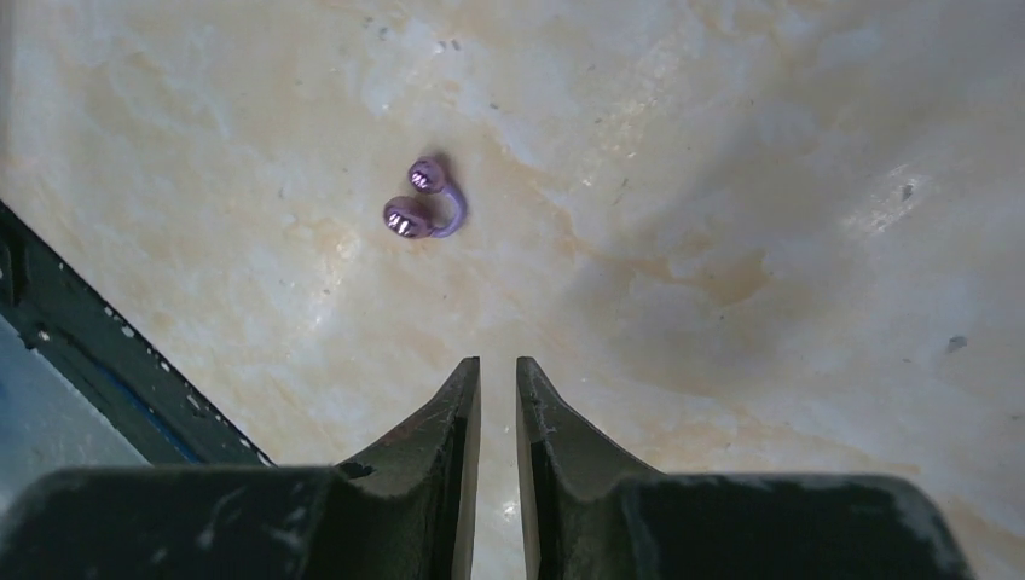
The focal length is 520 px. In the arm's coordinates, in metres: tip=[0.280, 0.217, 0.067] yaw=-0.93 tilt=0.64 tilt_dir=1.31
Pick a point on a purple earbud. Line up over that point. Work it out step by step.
Purple earbud: pixel (407, 214)
Spot straight below the gripper: (554, 308)
Error right in the picture ≈ -0.051 m
Error up in the picture ≈ 0.032 m
Picture right, in the arm's axes = (cos(yaw), sin(yaw)) = (cos(-0.93), sin(-0.93)) = (0.598, -0.802)
Picture up, in the arm's axes = (-sin(yaw), cos(yaw)) = (0.802, 0.598)
Move = error right · picture right + error up · picture up = -0.051 · (0.598, -0.802) + 0.032 · (0.802, 0.598) = (-0.005, 0.060) m
New position = tip + move = (0.280, 0.217) + (-0.005, 0.060) = (0.275, 0.277) m
Distance to move = √((-0.005)² + 0.060²) = 0.060 m
Lined up before the move (within 0.02 m)? 0.060 ≥ 0.02, so no
